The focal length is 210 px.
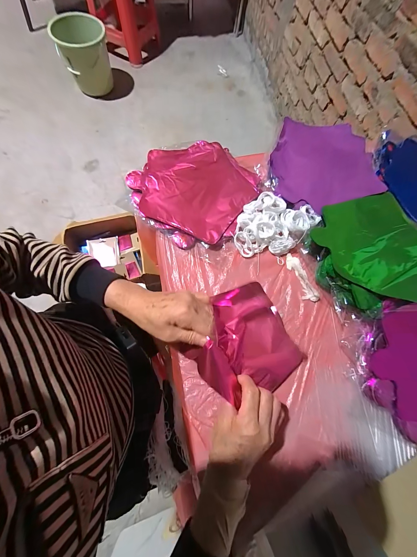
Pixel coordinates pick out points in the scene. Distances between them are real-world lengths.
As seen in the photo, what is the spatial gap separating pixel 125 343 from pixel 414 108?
3.722ft

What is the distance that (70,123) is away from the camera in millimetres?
1389

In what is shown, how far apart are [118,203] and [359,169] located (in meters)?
0.525

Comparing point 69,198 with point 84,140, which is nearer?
point 69,198

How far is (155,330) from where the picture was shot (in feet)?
0.949

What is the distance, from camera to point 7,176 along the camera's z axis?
1202mm

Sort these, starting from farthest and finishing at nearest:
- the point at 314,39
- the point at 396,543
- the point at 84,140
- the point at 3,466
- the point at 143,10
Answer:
the point at 143,10, the point at 84,140, the point at 314,39, the point at 396,543, the point at 3,466

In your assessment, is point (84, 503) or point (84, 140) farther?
point (84, 140)

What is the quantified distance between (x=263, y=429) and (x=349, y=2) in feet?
5.029

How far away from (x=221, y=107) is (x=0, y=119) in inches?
56.87

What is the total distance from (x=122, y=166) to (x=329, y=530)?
1631 mm

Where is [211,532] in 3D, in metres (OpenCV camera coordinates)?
(0.004, 0.292, 0.240)

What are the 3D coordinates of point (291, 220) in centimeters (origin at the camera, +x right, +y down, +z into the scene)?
(16.5, -11.5, 41.5)

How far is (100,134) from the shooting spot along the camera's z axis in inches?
53.40

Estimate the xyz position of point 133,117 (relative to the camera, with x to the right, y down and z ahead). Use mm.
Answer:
(-510, -1089, 1409)

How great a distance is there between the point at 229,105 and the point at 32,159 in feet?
4.436

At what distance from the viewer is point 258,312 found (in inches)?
15.20

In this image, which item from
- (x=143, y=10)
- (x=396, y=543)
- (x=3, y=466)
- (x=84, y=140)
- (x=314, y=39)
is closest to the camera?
(x=3, y=466)

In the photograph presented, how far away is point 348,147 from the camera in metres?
0.477

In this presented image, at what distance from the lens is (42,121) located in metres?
1.354

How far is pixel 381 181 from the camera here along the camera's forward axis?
44.7 cm

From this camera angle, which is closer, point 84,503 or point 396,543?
point 84,503

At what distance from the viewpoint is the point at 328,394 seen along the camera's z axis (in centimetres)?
36.2
